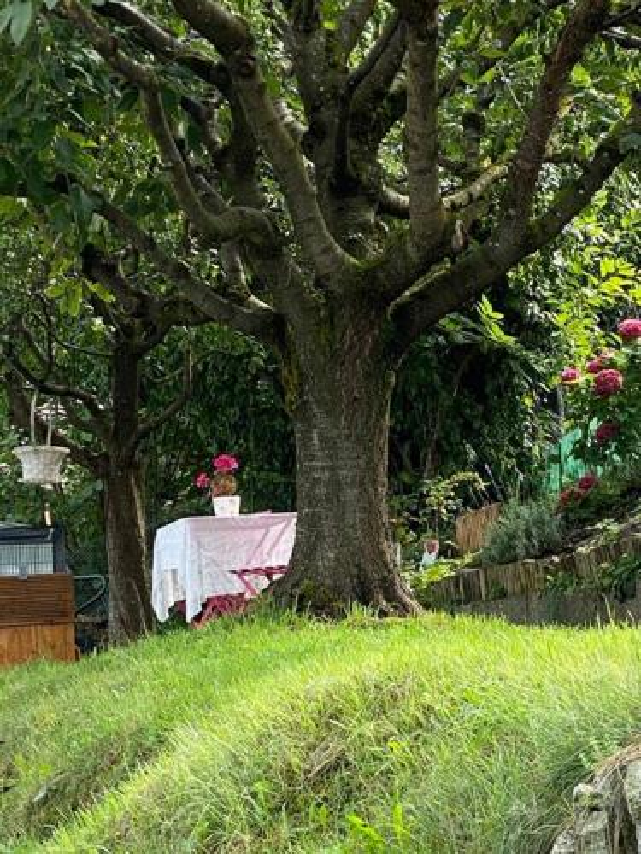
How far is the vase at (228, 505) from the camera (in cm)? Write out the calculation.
Edge pixels: (212, 505), (240, 505)
True size ~ 20.9 cm
Size in pixels = 240 - 212 = 28 px
Focal length ~ 1270 px
Distance from the camera = focal length * true size / size in pixels = 1270 * 20.9 / 28 = 948.0 cm
